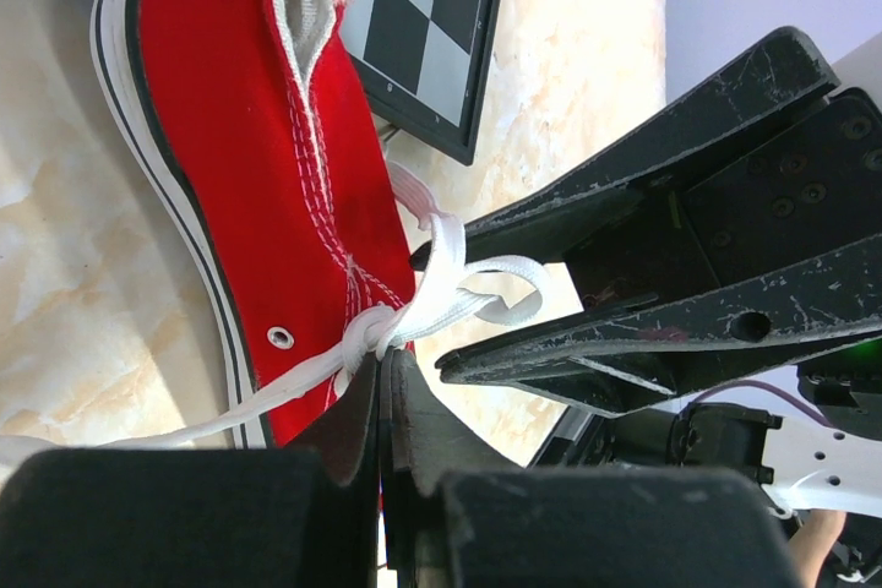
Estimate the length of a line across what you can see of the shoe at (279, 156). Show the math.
True size ≈ 6.4 cm
Endpoints: (163, 204), (371, 119)
Size in pixels = sqrt((371 - 163)^2 + (204 - 119)^2) = 225 px
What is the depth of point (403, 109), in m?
0.229
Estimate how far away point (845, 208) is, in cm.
13.9
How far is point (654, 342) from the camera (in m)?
0.143
